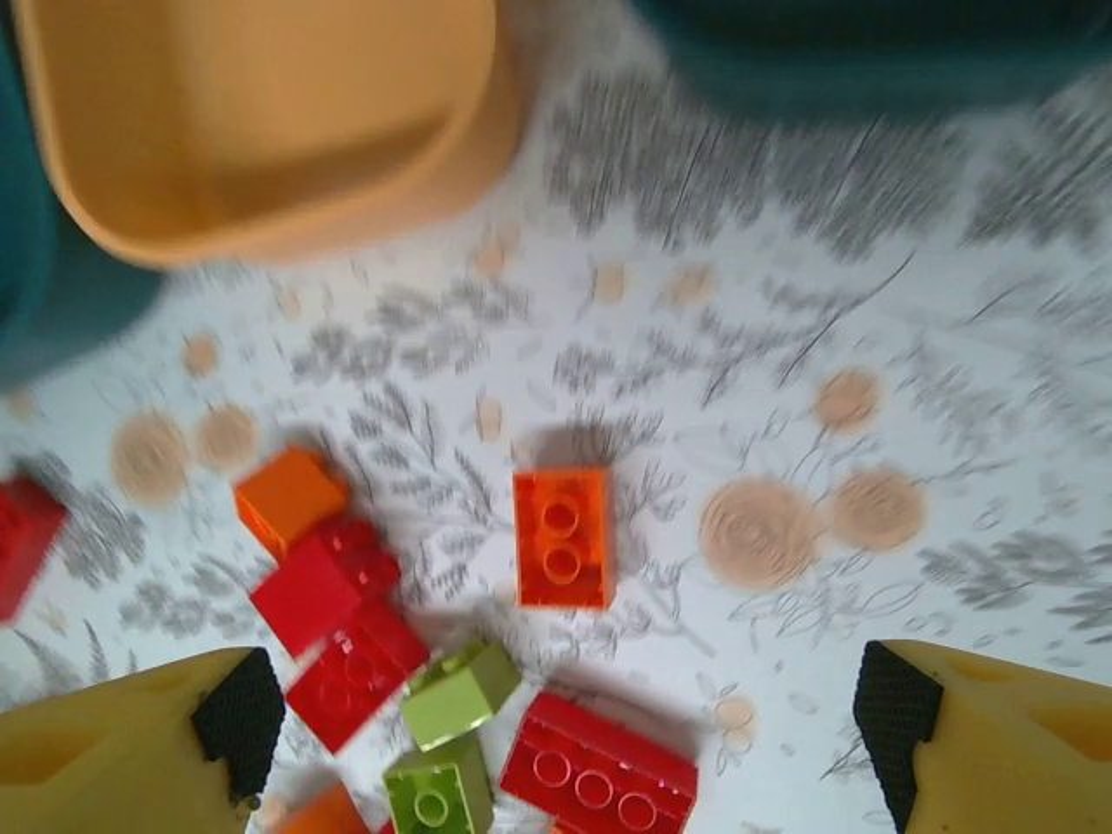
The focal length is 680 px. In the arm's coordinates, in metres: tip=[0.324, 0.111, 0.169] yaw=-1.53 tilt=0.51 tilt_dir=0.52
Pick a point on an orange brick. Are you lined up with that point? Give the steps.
Orange brick: at (560, 537)
Where the gripper would land: (672, 518)
Offset right in the picture ≈ -0.037 m
Offset up in the picture ≈ -0.004 m
Picture right, in the arm's axes = (cos(yaw), sin(yaw)) = (cos(-1.53), sin(-1.53)) = (0.041, -0.999)
Picture up, in the arm's axes = (-sin(yaw), cos(yaw)) = (0.999, 0.041)
Move = offset right · picture right + offset up · picture up = -0.037 · (0.041, -0.999) + (-0.004) · (0.999, 0.041) = (-0.006, 0.037) m
New position = tip + move = (0.324, 0.111) + (-0.006, 0.037) = (0.318, 0.148) m
Length of the move = √((-0.006)² + 0.037²) = 0.037 m
Lined up (within 0.02 m)? 0.037 ≥ 0.02, so no
